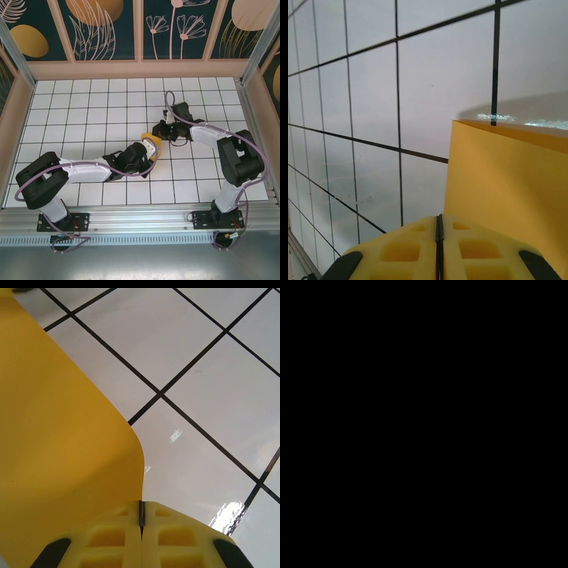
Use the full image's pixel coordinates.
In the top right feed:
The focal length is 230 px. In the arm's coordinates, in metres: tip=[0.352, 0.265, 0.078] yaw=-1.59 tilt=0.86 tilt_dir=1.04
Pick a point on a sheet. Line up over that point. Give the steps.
Sheet: at (517, 192)
Where the gripper would land: (511, 193)
Error right in the picture ≈ 0.004 m
Error up in the picture ≈ 0.001 m
Picture right, in the arm's axes = (cos(yaw), sin(yaw)) = (cos(-1.59), sin(-1.59)) = (-0.019, -1.000)
Picture up, in the arm's axes = (-sin(yaw), cos(yaw)) = (1.000, -0.019)
Move = error right × picture right + error up × picture up = 0.004 × (-0.019, -1.000) + 0.001 × (1.000, -0.019) = (0.001, -0.004) m
Goal = tip + move = (0.352, 0.265) + (0.001, -0.004) = (0.353, 0.261) m
Length of the move = √(0.001² + (-0.004)²) = 0.004 m
Lined up already (within 0.02 m)? 0.004 < 0.02, so yes
